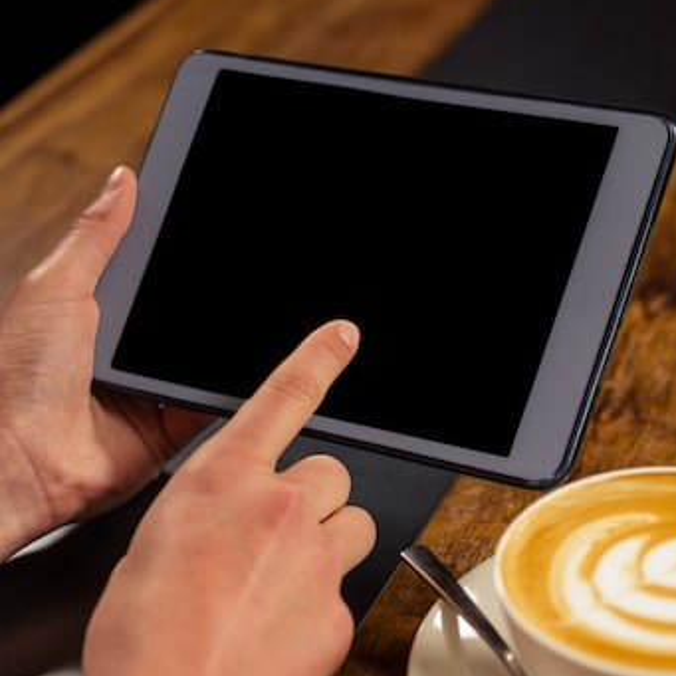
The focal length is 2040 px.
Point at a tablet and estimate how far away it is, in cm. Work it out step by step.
Position in the image: (385, 254)
Opposite edges: (127, 234), (635, 274)
Span in the image = √((635 − 127)² + (274 − 234)²) = 510 px
Physical span ≈ 19.9 cm
Depth = focal length × physical span / span in the image = 2040 × 19.9 / 510 = 79.6 cm
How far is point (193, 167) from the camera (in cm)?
83.7
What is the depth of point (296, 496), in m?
0.712
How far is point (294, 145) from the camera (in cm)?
82.6
